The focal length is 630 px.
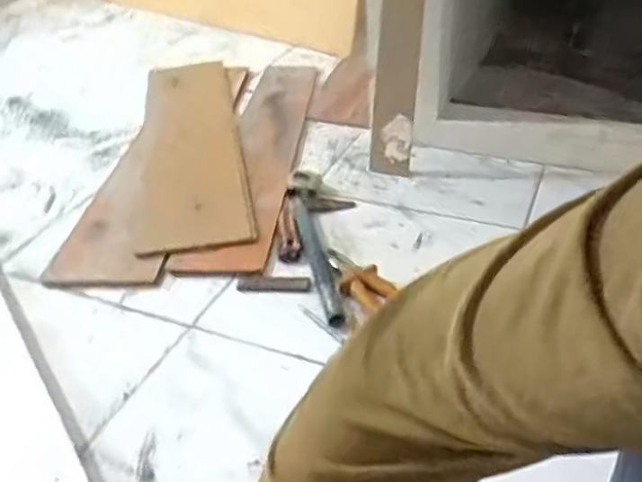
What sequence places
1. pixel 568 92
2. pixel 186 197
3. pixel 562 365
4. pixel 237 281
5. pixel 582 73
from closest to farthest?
pixel 562 365 < pixel 237 281 < pixel 186 197 < pixel 568 92 < pixel 582 73

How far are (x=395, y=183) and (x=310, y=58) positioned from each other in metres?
0.86

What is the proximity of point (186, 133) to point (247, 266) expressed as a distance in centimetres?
58.5

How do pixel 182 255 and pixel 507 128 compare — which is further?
pixel 507 128

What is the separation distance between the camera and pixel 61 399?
2.574 feet

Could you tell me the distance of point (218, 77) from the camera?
1782 mm

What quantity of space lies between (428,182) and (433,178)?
0.081ft

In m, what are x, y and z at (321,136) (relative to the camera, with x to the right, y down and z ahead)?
(0.001, -0.238, 1.424)

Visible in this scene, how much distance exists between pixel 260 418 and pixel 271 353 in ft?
0.37

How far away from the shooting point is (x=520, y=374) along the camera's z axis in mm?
242

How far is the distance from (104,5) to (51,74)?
2.700 feet

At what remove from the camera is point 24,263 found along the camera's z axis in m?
1.10

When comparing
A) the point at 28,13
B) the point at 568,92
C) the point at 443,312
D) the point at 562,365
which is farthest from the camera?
the point at 28,13

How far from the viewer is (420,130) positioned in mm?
1321

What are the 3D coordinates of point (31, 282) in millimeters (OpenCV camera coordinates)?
(-479, 69, 1040)

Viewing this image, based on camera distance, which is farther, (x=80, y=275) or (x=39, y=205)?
(x=39, y=205)

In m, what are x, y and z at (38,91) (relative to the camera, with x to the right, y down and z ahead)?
(-0.868, -0.459, 1.925)

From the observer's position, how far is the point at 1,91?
6.458ft

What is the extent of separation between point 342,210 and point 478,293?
86.5 centimetres

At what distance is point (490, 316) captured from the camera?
0.846 ft

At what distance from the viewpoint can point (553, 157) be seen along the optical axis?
125.9 cm

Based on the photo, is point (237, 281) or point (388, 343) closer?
point (388, 343)

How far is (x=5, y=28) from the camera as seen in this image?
2466 mm
